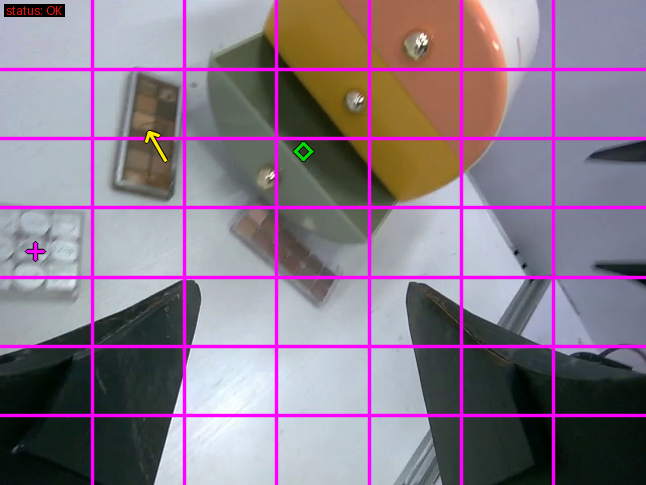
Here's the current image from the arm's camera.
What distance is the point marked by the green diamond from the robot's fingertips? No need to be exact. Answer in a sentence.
The gap between the jaw tips and the point marked by the green diamond is about 241 mm.
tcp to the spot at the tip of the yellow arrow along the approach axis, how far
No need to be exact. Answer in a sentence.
The approach depth from the fingertips to the spot at the tip of the yellow arrow is about 242 mm.
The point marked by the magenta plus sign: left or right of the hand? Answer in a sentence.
For alignment with the point marked by the magenta plus sign, the direction of travel is left.
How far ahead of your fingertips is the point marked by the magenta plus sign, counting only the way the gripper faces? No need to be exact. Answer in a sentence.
In the gripper's forward direction, the gap from the tips to the point marked by the magenta plus sign measures 102 mm.
